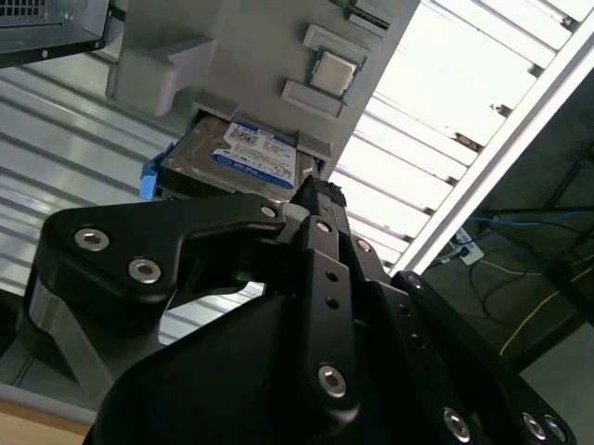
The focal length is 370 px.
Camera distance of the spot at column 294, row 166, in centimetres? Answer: I'd say 29.0 centimetres.
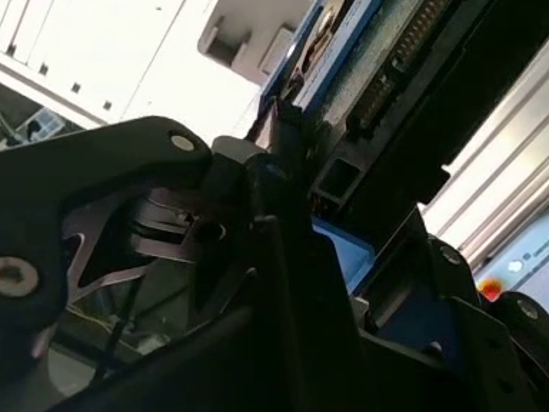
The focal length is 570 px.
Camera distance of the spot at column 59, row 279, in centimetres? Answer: I'd say 7.4 centimetres.
